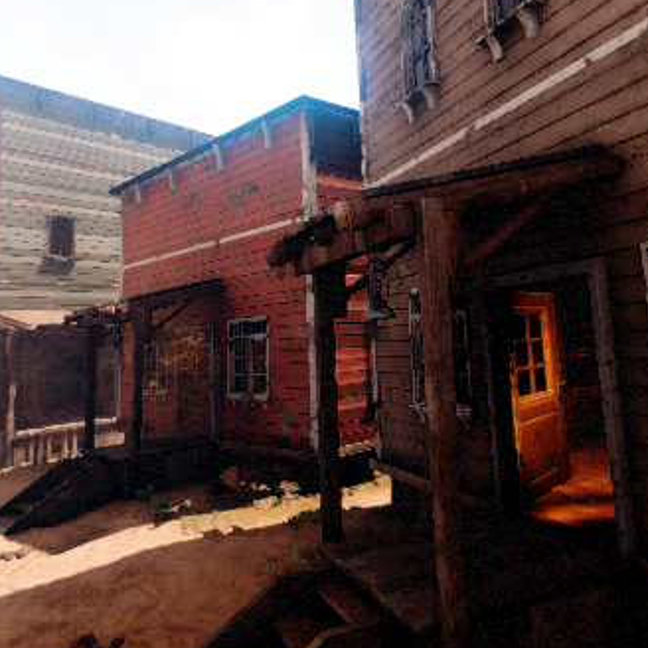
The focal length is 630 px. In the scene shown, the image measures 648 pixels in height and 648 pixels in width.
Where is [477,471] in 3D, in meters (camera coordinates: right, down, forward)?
(1.70, 1.55, 7.07)

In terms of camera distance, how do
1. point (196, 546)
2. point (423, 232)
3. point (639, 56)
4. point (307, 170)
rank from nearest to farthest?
point (423, 232) < point (639, 56) < point (196, 546) < point (307, 170)

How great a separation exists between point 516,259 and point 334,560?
3.17 meters

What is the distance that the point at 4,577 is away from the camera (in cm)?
917

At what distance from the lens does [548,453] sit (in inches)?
282

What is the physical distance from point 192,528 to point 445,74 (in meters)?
7.07

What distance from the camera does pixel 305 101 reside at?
1087 centimetres

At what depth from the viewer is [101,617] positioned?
7355 mm

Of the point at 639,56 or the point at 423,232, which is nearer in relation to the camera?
the point at 423,232

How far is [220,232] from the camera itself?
13.5m

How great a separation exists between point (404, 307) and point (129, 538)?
4985 millimetres

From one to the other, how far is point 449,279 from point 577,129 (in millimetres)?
2204

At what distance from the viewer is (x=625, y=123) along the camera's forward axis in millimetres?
4648

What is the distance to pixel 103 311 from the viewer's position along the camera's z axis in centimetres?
1198

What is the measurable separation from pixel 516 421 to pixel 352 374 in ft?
17.2

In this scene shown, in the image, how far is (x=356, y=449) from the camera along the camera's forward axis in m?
11.4

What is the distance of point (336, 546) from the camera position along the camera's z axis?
234 inches

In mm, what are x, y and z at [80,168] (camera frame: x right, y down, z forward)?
(-7864, -5200, 21083)

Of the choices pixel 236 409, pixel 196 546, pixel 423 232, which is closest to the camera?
pixel 423 232

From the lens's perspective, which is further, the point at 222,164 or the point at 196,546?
the point at 222,164

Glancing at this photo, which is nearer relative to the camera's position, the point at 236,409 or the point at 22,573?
the point at 22,573

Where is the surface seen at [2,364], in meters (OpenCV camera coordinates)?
(-8.93, 0.94, 19.38)

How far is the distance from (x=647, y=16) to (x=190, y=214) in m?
11.5
